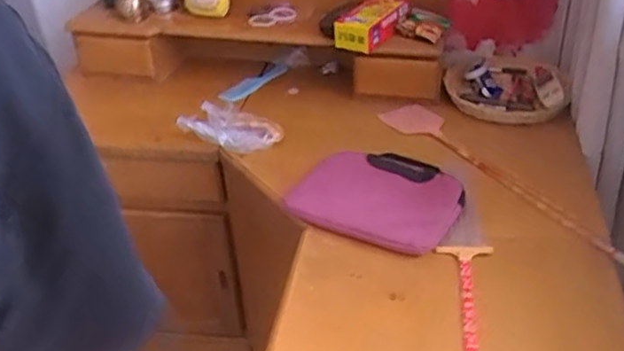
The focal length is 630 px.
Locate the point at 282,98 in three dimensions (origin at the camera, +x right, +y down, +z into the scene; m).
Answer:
(-0.069, -0.183, 1.537)

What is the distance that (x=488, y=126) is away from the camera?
4.333 ft

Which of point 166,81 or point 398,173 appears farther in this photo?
point 166,81

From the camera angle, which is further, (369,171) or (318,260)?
(369,171)

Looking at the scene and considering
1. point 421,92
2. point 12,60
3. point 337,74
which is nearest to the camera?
point 12,60

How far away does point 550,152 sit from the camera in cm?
123.4

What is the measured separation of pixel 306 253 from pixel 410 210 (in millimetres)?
188

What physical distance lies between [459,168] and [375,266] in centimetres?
35.3

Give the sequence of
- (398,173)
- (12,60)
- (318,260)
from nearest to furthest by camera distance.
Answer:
(12,60) → (318,260) → (398,173)

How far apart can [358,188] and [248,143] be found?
0.804ft

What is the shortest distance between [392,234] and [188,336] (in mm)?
819

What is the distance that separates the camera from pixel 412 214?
1013 millimetres

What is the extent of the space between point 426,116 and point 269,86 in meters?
0.432

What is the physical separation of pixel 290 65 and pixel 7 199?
1.382m

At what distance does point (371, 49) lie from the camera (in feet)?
4.414

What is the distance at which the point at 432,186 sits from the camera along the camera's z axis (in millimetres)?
1066

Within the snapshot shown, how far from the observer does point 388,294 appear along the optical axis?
2.976ft

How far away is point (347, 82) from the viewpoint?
5.007 feet

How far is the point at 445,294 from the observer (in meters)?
0.897

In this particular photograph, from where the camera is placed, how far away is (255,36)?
1.475m

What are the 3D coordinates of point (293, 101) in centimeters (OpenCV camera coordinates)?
(-4.1, -17.5, 151.7)

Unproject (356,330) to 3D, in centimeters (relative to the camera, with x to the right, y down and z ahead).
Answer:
(6.1, 21.1, 85.4)

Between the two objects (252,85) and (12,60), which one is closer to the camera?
(12,60)
